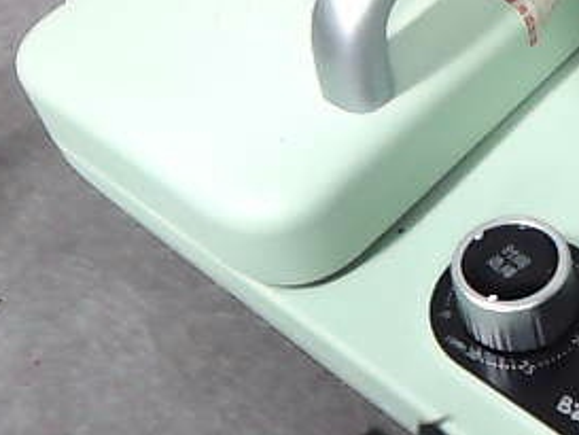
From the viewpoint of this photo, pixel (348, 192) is 0.281 m away.
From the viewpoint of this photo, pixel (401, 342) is 0.272 m away.
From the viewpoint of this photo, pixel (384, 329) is 0.276 m away.
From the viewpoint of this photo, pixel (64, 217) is 0.439 m away.
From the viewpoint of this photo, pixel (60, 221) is 0.438 m away.
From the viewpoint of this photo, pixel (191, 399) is 0.352 m away.
